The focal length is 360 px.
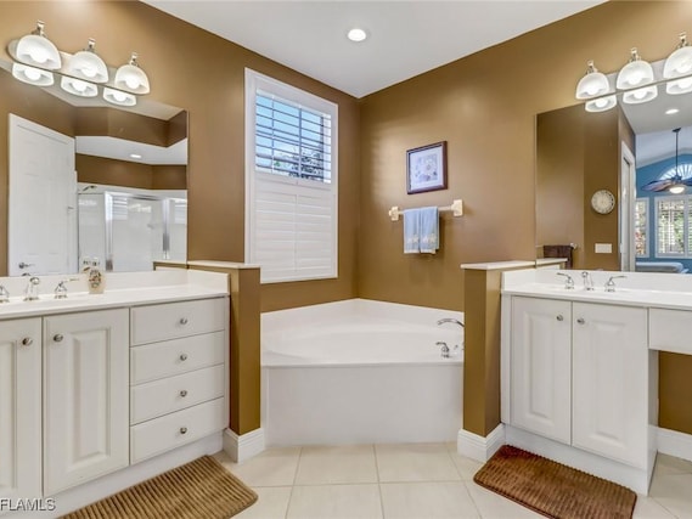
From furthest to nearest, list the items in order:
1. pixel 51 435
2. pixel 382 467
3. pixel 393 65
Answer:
pixel 393 65
pixel 382 467
pixel 51 435

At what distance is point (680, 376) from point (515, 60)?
219 centimetres

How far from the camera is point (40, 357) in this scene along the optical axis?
1.43 meters

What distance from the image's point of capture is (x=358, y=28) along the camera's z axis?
92.6 inches

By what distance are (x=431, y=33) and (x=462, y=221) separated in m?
1.34

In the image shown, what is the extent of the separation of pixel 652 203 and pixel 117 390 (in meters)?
2.88

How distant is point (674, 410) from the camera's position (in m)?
1.83

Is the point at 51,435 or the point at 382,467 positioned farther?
the point at 382,467

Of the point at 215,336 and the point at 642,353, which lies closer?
the point at 642,353

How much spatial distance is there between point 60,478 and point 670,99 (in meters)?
3.43

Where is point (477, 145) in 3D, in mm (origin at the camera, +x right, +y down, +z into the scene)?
(995, -862, 2645)

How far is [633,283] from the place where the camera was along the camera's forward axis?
1.98m

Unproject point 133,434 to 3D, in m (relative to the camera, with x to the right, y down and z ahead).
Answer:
(-0.96, 0.79, 1.65)

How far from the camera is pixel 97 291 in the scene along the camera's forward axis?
1.97 m

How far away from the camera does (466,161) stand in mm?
2712

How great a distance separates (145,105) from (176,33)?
0.55 m

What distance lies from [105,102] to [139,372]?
1522 millimetres

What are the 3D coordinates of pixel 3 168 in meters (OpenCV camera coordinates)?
(-1.61, -0.43, 1.74)

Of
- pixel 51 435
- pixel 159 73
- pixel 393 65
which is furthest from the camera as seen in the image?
pixel 393 65

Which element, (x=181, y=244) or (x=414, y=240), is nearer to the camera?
(x=181, y=244)

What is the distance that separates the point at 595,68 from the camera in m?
2.10

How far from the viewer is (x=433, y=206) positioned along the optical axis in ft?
9.54

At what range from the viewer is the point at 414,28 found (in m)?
2.34
